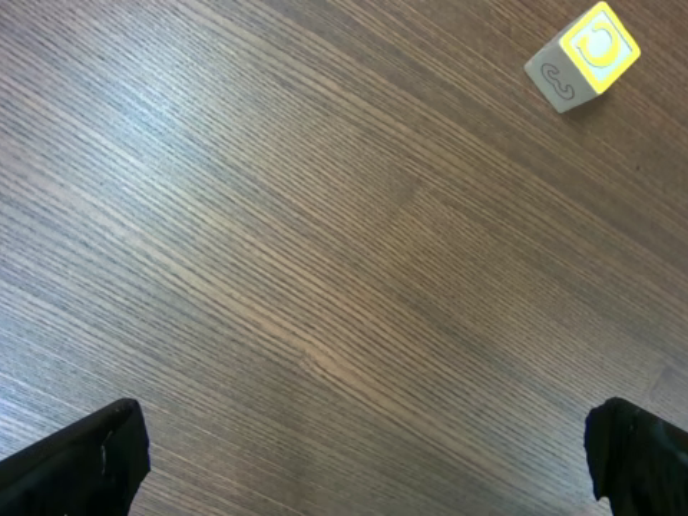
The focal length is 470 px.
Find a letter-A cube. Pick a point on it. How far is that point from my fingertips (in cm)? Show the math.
Where the fingertips would meet: pixel (371, 424), depth ≈ 9.5 cm
Letter-A cube: pixel (576, 66), depth ≈ 19.8 cm
Ahead = object depth - fingertip depth = 19.8 - 9.5 = 10.3 cm
Right of the fingertips ≈ 8.7 cm
Down from the fingertips ≈ -11.6 cm
Distance = sqrt(ahead^2 + right^2 + down^2) = sqrt(10.3^2 + 8.7^2 + (-11.6)^2) = 17.8 cm
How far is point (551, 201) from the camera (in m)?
0.23
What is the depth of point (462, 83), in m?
0.22
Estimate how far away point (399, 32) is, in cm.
21.5
